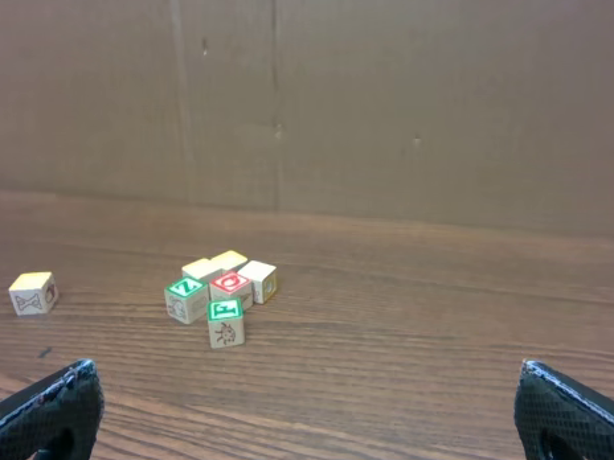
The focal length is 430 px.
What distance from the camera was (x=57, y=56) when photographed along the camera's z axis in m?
0.64

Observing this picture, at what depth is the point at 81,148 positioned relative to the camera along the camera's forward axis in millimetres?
689

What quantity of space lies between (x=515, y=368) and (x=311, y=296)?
19.9 centimetres

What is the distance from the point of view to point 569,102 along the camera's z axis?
51.9 cm

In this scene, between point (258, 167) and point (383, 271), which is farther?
point (258, 167)

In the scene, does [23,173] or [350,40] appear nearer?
[350,40]

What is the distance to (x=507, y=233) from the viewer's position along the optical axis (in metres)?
0.59

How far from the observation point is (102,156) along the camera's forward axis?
687 millimetres

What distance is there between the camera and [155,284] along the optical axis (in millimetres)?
473

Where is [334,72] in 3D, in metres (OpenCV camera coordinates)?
(0.036, -0.208, 0.562)

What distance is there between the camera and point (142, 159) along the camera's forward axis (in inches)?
26.49

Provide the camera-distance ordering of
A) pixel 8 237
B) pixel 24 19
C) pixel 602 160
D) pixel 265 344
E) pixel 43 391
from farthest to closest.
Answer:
1. pixel 24 19
2. pixel 8 237
3. pixel 602 160
4. pixel 265 344
5. pixel 43 391

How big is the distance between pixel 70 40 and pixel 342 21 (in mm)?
400

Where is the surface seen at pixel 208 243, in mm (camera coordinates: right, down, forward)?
(-128, 18, 559)

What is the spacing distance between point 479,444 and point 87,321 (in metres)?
0.35

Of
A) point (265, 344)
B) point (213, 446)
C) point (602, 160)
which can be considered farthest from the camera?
point (602, 160)

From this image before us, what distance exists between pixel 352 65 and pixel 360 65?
10mm

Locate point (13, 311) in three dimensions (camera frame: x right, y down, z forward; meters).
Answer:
(-0.293, 0.082, 0.426)

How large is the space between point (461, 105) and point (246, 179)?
12.47 inches

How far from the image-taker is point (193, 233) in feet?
1.93

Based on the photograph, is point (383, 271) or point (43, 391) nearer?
point (43, 391)

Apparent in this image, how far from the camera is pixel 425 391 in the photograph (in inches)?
13.16

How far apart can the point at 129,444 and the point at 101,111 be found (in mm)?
528
